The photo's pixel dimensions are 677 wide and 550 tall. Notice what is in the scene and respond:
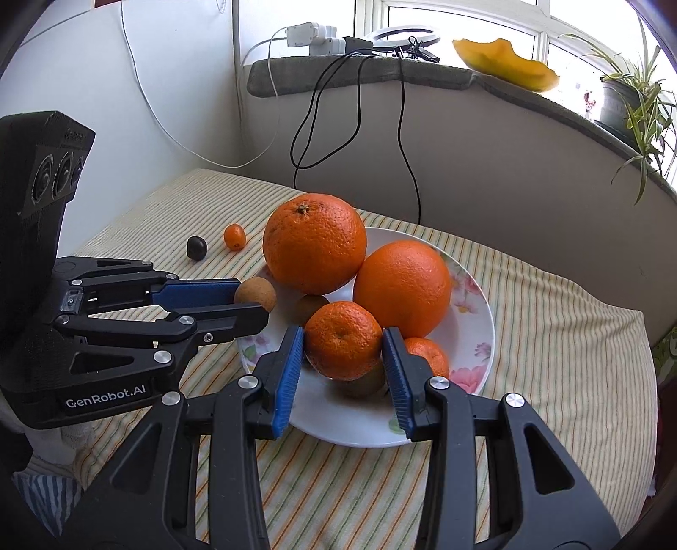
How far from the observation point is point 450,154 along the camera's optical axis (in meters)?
0.348

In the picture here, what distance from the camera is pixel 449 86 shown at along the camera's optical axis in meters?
0.281

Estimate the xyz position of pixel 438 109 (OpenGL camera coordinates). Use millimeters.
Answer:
(144, 231, -312)

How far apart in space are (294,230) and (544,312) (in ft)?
0.804

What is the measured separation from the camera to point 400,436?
112mm

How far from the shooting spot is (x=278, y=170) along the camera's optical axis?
52.4 cm

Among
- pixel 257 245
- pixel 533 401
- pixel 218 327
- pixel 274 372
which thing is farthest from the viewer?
pixel 257 245

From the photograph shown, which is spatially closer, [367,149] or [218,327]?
[218,327]

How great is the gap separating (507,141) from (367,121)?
0.725 feet

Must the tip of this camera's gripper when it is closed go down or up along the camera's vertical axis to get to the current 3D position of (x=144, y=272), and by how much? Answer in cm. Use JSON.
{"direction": "up", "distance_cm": 3.3}

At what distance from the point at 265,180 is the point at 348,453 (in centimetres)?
56.2

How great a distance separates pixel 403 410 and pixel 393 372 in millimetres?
20

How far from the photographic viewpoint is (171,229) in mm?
291

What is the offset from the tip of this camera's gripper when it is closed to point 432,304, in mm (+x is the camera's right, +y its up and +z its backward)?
(53, 15, -16)

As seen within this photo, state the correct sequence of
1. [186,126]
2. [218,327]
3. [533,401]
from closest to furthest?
[218,327]
[533,401]
[186,126]

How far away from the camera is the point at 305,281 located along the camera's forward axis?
6.46 inches

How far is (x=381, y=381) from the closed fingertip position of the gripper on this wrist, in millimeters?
41

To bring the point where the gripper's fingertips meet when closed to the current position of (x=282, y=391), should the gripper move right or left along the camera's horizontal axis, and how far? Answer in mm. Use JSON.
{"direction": "left", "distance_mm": 20}

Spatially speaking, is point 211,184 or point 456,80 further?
point 211,184

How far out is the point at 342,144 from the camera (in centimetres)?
41.7

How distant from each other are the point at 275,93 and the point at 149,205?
1.015 ft

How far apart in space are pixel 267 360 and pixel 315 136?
17.06 inches

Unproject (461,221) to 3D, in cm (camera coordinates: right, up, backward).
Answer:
(20.7, 7.9, -40.8)

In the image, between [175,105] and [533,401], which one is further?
[175,105]

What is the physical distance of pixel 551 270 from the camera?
36.2 cm

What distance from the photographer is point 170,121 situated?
0.348 metres

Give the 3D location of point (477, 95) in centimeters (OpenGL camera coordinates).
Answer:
(19.4, 24.2, -27.0)
